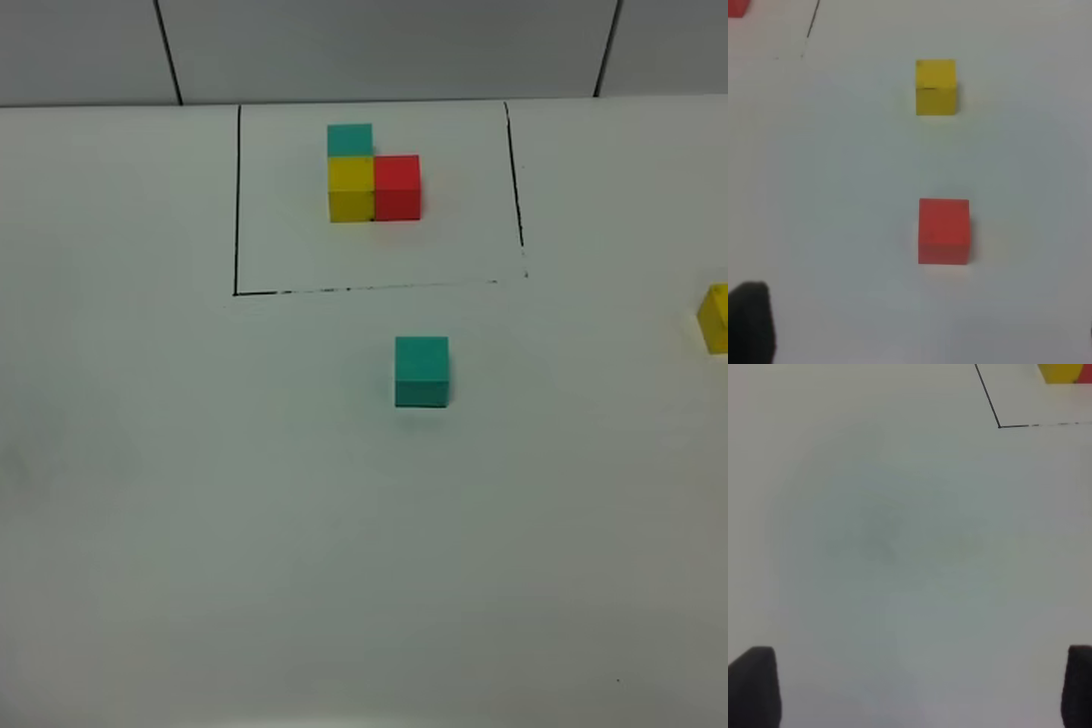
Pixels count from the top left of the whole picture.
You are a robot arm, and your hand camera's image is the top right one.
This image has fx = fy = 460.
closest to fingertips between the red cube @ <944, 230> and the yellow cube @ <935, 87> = red cube
